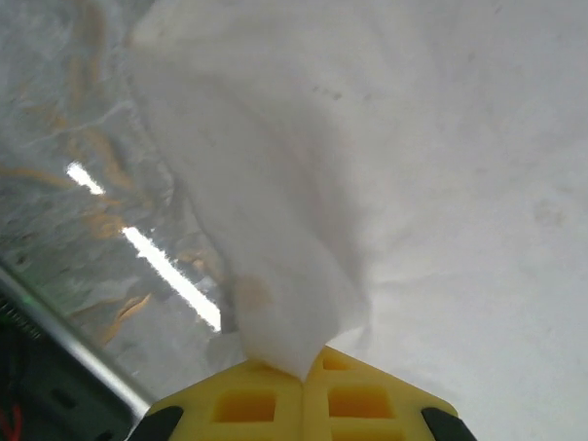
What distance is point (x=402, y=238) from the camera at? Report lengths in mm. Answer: ~225 millimetres
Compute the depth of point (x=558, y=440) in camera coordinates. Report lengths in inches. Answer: ~11.0 inches
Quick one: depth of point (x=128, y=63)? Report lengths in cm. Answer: ~18.6 centimetres
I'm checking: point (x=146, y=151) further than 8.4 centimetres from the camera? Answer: yes
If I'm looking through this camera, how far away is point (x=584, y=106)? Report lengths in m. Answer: ~0.219 metres
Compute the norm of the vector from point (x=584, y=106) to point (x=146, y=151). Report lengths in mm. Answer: ~247 millimetres
